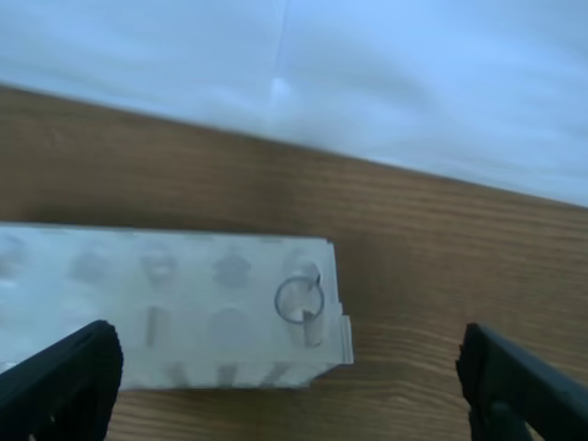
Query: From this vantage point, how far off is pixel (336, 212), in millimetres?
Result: ~301 millimetres
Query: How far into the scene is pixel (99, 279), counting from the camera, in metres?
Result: ~0.152 metres
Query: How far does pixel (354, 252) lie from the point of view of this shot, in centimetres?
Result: ~28.7 centimetres
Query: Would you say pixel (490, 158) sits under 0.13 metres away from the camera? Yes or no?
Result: no
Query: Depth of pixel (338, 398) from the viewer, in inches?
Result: ~9.3 inches
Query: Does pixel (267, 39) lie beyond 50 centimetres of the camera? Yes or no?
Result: no
